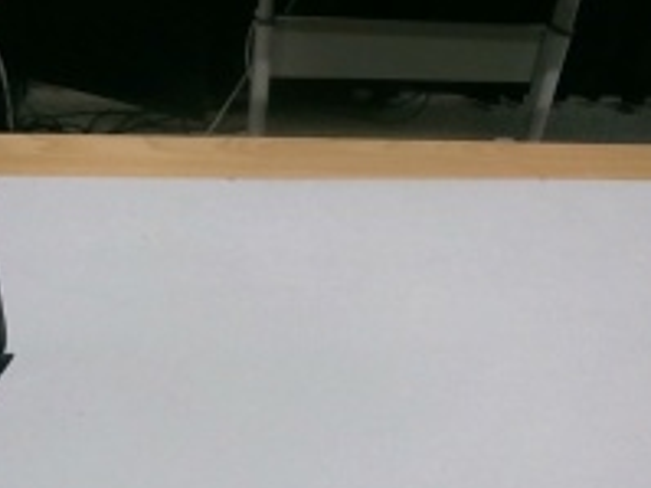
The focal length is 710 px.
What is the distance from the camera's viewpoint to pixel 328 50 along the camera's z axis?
1707mm

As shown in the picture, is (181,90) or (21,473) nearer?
(21,473)

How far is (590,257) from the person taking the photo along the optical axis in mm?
414

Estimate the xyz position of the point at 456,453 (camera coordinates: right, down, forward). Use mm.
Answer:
(48, 78, 267)

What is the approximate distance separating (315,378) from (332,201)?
0.520 feet

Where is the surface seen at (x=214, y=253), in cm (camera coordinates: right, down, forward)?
(-5.7, 0.5, 36.0)

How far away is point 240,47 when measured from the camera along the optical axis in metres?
2.04

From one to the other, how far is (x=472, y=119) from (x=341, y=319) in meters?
2.21

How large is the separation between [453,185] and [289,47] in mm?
1309

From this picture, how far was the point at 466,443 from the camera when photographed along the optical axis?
0.27 m

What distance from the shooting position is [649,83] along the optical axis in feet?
8.81

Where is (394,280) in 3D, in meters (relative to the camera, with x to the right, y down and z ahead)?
(0.034, 0.018, 0.362)

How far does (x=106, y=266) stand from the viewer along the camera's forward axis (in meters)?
0.34

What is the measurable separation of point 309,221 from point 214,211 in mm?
54

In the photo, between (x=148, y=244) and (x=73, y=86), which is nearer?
(x=148, y=244)

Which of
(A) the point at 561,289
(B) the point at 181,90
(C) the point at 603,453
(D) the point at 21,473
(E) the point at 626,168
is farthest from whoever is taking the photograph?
(B) the point at 181,90

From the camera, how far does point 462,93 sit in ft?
8.39

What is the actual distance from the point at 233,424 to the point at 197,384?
0.03m

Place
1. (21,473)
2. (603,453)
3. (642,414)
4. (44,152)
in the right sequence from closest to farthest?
(21,473) → (603,453) → (642,414) → (44,152)

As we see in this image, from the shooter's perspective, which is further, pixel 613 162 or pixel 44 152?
pixel 613 162

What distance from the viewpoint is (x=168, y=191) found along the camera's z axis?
0.41m

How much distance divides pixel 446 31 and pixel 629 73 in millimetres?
1251

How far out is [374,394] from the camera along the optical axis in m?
0.29
